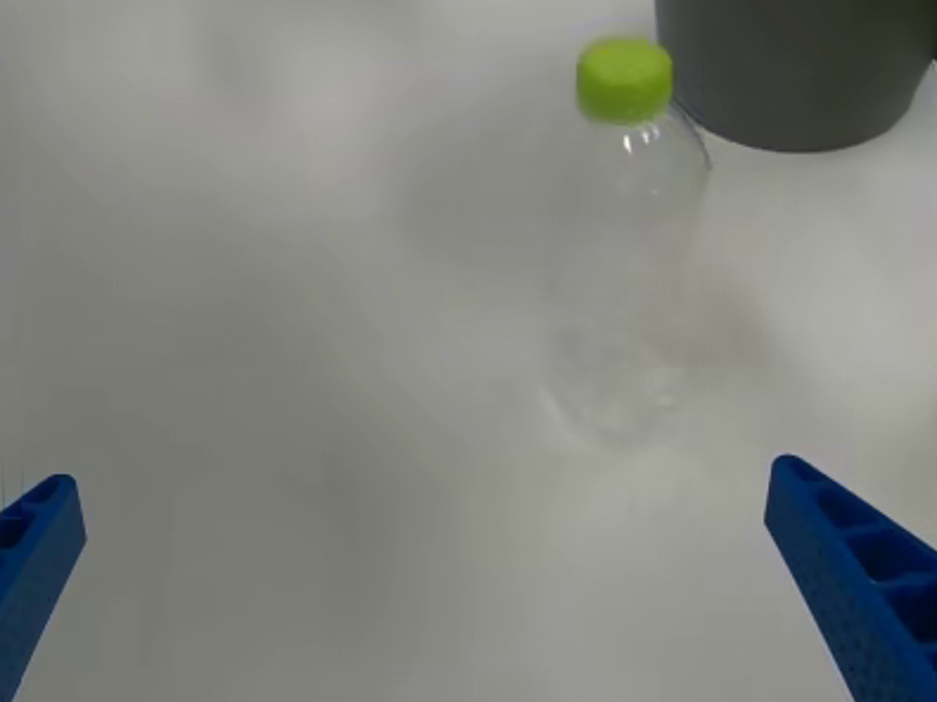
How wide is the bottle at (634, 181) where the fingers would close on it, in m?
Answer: Approx. 0.049 m
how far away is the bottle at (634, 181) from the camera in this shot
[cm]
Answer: Approx. 31.8 cm
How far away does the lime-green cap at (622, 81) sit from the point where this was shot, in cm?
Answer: Approx. 30.0 cm
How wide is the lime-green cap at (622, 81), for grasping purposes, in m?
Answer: Approx. 0.031 m
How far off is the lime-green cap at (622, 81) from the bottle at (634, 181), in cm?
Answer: Approx. 3.7 cm
